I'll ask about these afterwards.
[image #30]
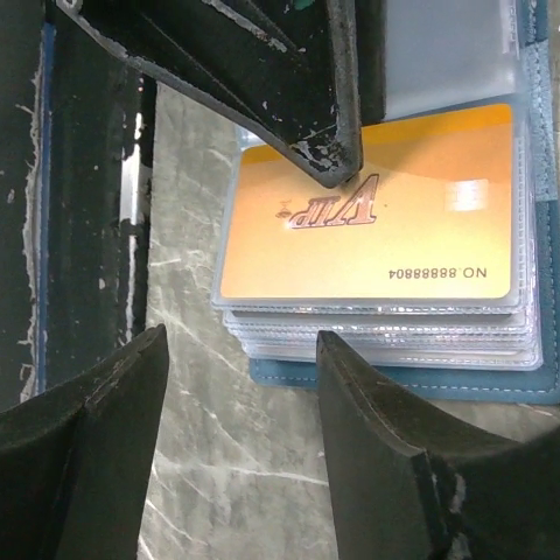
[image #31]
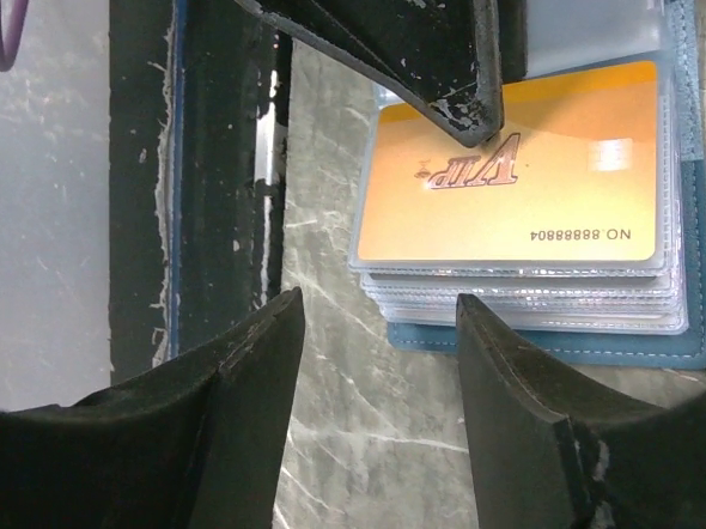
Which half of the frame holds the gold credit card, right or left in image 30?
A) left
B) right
B)
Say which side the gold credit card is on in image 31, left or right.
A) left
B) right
B)
